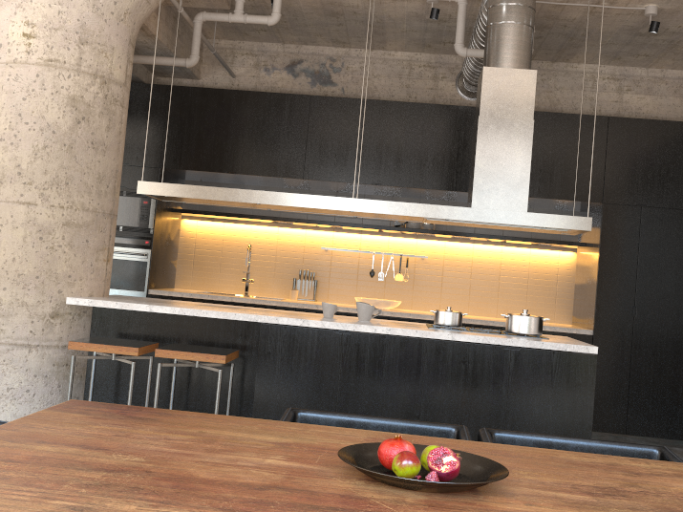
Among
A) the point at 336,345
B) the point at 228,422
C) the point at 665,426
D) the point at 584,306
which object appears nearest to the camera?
the point at 228,422

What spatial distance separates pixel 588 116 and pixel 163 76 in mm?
4649

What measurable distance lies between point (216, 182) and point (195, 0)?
2.32 m

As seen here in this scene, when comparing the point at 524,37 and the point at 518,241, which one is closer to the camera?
the point at 524,37

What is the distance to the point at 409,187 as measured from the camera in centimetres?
830

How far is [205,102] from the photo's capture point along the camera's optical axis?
8456mm

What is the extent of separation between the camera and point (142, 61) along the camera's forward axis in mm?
7245

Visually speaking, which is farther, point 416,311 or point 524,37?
point 416,311

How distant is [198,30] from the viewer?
23.7 ft

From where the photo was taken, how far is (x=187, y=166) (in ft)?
27.7

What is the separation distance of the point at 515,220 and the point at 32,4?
11.8 ft

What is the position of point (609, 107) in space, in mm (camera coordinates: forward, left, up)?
(9203, -2918, 1616)

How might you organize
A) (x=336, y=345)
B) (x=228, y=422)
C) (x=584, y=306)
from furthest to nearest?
1. (x=584, y=306)
2. (x=336, y=345)
3. (x=228, y=422)

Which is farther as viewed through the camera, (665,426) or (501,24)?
(665,426)

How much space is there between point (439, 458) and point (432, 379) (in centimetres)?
340

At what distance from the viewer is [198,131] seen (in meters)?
8.45

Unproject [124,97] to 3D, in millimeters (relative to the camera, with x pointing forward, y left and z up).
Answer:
(6184, 1597, 1165)

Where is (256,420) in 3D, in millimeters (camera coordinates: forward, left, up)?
(2803, 280, -542)

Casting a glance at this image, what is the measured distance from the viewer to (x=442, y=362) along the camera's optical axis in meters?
5.50

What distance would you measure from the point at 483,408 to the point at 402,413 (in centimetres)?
52

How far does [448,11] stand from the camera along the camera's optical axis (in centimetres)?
786

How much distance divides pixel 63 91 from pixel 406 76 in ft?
14.9

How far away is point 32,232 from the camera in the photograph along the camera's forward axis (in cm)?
569
